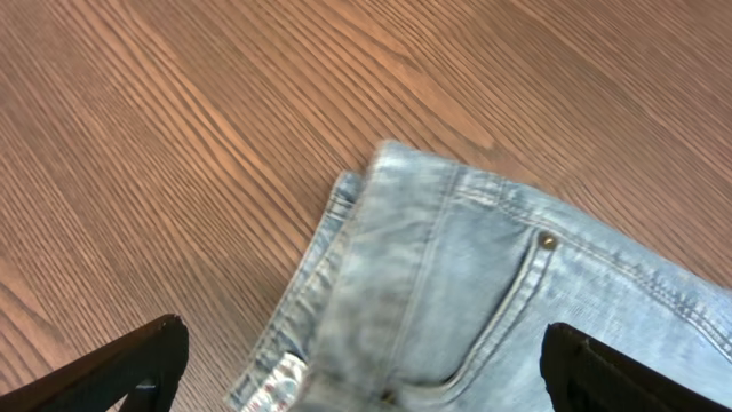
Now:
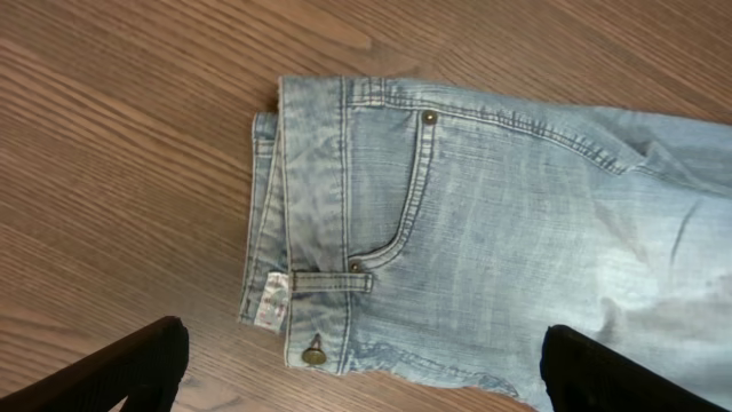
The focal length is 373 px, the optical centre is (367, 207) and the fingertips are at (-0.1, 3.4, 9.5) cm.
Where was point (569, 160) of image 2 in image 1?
[714, 364]
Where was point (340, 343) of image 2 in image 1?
out of view
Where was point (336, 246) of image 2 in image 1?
[377, 359]
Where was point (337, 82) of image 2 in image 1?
[448, 165]
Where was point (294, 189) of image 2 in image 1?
[354, 267]
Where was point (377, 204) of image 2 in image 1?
[445, 324]
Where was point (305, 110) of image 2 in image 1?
[401, 182]
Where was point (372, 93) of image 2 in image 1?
[485, 188]
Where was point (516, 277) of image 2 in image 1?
out of view
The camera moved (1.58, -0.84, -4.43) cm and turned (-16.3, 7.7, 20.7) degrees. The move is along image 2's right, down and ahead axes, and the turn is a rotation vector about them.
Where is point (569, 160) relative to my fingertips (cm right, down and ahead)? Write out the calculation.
Same point in image 1: (714, 364)
Lens distortion: small
Corrected for the turn = (714, 364) rotated by (16.3, -7.7, -20.7) degrees = (633, 138)
Parallax in x = 633 - 569 = 64 px
Pixels from centre = 633 - 367 = 266 px
Depth = (focal length * move right - pixels from centre * move ahead) / parallax = (373 * 1.58 - 266 * (-4.43)) / 64 = (589.34 - (-1178.38)) / 64 = 1767.72 / 64 = 27.6 cm
Right of the camera = (x - centre x) * depth / focal length = (569 - 367) * 27.6 / 373 = 14.9 cm
Down from the camera = (y - centre y) * depth / focal length = (160 - 207) * 27.6 / 373 = -3.5 cm
From the fingertips = (right, down, depth) - fingertips = (14.9, -3.5, 27.6) - (-0.1, 3.4, 9.5) = (15.0, -6.9, 18.1) cm
Between the fingers? no
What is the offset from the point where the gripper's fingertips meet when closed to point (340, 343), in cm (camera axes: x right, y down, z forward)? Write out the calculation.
Same point in image 1: out of view, so can't triangulate
Depth: about 26.9 cm
Right of the camera = (x - centre x) * depth / focal length = (340 - 367) * 26.9 / 373 = -1.9 cm
Down from the camera = (y - centre y) * depth / focal length = (343 - 207) * 26.9 / 373 = 9.8 cm
From the fingertips = (right, down, depth) - fingertips = (-1.9, 9.8, 26.9) - (-0.1, 3.4, 9.5) = (-1.8, 6.4, 17.4) cm
Between the fingers? no
